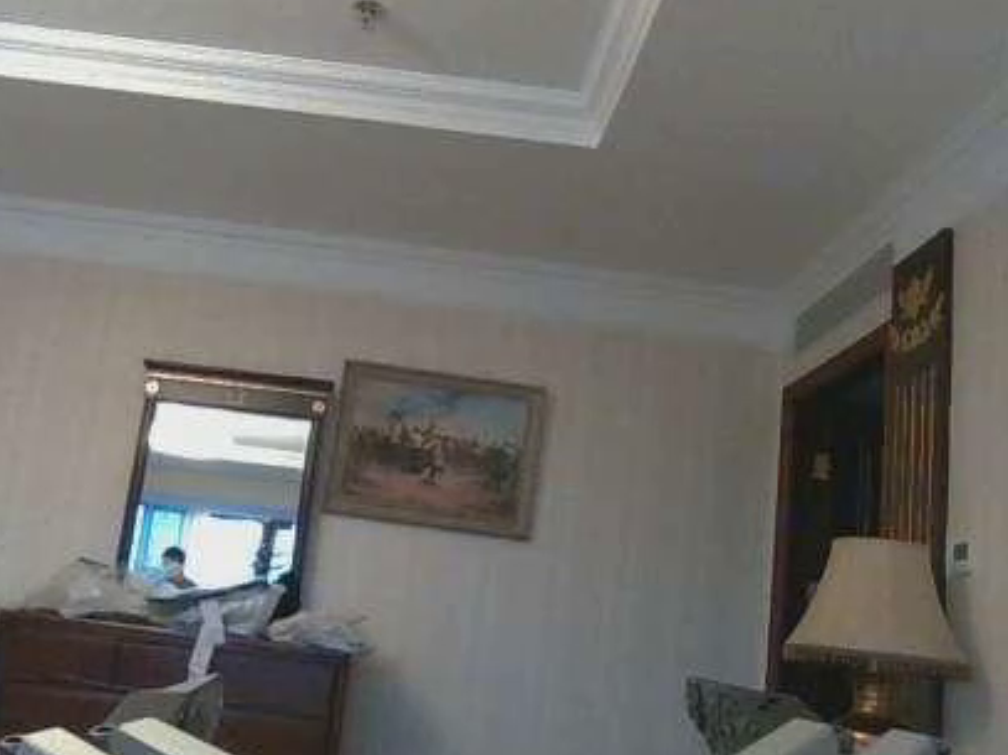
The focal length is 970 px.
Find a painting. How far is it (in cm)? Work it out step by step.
Location: (439, 451)
Edges: (337, 435), (537, 465)
Size in the image = √((537 − 337)² + (465 − 435)²) = 202 px
Physical size ≈ 80.0 cm
Distance = focal length × physical size / size in the image = 970 × 80.0 / 202 = 384.2 cm
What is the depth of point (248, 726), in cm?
316.4
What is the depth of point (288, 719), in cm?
317.2
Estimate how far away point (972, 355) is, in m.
2.581
